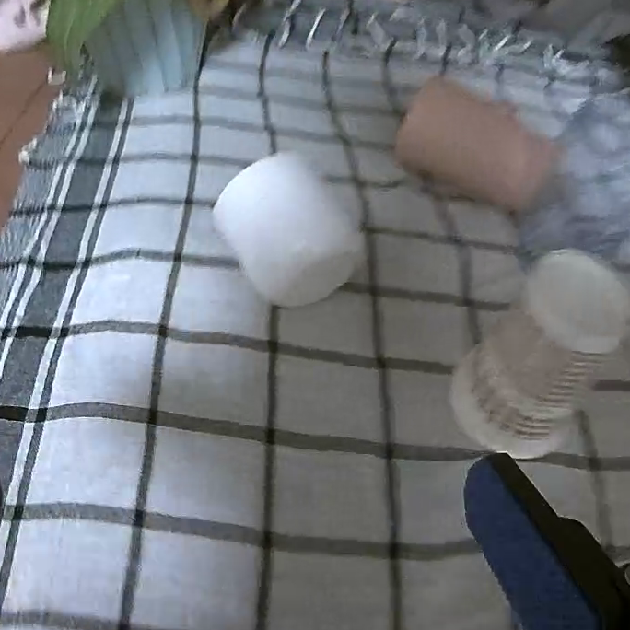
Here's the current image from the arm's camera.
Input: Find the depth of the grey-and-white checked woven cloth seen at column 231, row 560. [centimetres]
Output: Approximately 23.2 centimetres.
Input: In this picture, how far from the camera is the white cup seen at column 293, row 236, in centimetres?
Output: Somewhere near 28.9 centimetres.
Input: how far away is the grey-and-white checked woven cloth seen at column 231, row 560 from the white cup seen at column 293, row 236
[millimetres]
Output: 161 millimetres or so.
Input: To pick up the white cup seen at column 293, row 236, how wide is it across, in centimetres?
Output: roughly 6.4 centimetres
